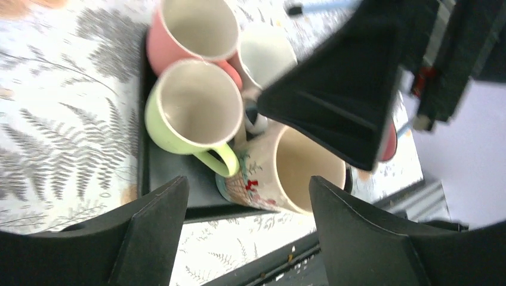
Determine whether the pink mug located at [197, 33] is within 50 cm of the end-effector fingertips. Write 1 for yes and 0 for no.
1

Which is closest to the gripper fingers — the white mug located at [265, 50] or the green mug located at [194, 107]? Tell me briefly.
The nearer one: the green mug.

